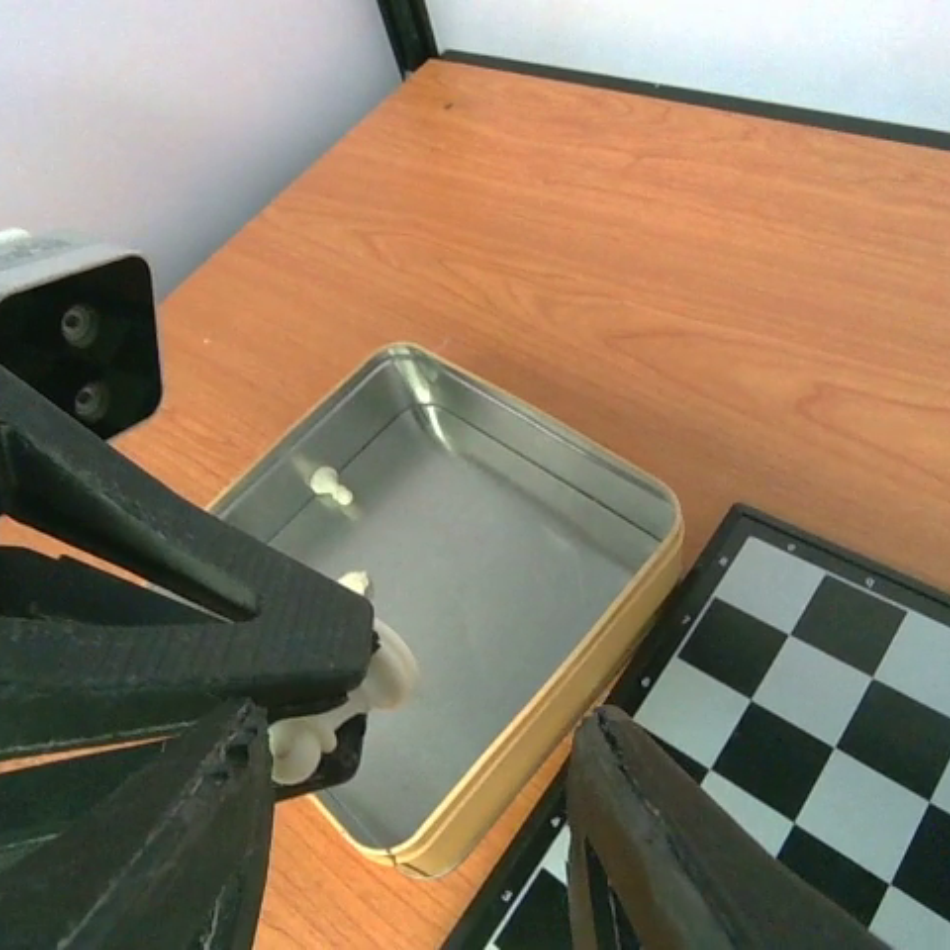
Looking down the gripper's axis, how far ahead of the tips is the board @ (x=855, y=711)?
143 mm.
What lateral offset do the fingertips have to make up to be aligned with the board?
159 mm right.
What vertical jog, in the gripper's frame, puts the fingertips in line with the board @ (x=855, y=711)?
137 mm down.
